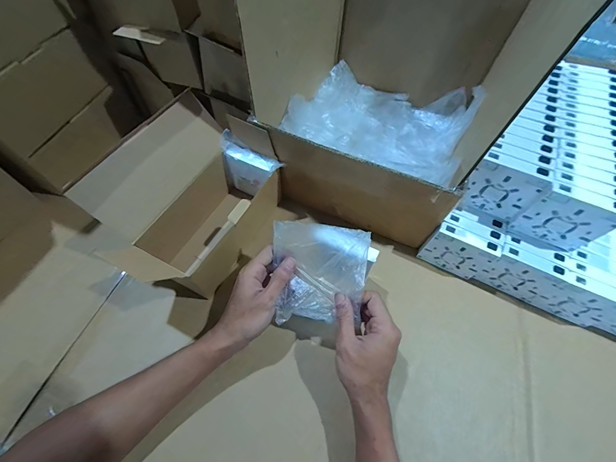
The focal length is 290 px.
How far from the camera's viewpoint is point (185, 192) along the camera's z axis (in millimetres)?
411

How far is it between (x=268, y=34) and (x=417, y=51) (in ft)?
0.992

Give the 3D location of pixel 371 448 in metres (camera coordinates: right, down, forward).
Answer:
(0.065, 0.223, 0.297)

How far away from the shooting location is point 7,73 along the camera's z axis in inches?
14.45

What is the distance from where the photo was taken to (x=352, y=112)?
0.491 m

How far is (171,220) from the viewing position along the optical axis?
16.20 inches

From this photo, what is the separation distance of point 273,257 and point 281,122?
0.231m

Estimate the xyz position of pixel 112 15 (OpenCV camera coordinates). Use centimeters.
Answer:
(-28.7, -31.5, 42.3)

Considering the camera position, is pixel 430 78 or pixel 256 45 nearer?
pixel 256 45

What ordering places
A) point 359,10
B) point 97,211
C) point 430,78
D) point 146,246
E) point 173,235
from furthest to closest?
1. point 430,78
2. point 359,10
3. point 173,235
4. point 146,246
5. point 97,211

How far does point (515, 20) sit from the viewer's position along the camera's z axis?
0.433 meters

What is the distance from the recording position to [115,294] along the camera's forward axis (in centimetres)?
42.1

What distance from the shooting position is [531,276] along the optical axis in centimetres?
40.3

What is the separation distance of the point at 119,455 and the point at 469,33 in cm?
74.1

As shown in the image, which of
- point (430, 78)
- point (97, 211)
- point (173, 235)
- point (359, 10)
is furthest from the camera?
point (430, 78)

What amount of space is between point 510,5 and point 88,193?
62.8 centimetres

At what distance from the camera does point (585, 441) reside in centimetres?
36.6

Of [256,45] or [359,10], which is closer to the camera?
[256,45]

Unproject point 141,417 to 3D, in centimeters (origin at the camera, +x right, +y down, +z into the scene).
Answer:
(-17.8, 19.9, 30.9)

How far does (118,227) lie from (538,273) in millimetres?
555

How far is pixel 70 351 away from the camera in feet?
1.252

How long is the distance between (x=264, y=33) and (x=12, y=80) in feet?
1.107

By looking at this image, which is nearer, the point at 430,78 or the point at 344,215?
the point at 344,215
